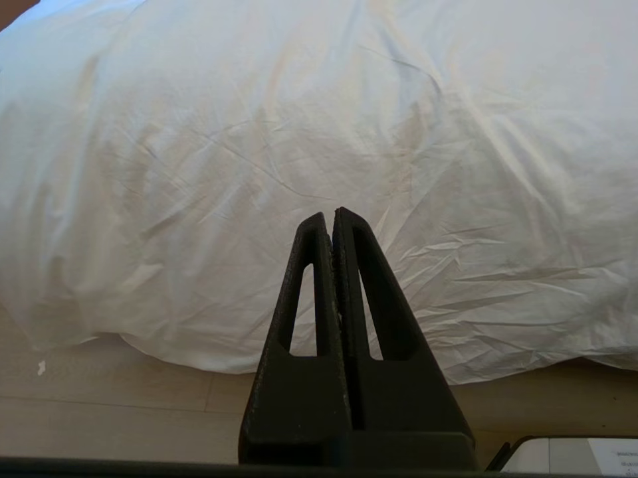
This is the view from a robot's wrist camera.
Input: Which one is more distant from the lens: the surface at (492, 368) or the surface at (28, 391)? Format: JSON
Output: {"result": "surface at (28, 391)"}
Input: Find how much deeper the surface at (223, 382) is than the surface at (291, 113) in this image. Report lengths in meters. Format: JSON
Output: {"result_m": 0.354}
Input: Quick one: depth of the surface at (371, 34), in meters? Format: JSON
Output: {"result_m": 0.451}
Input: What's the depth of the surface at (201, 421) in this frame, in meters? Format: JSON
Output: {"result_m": 0.743}
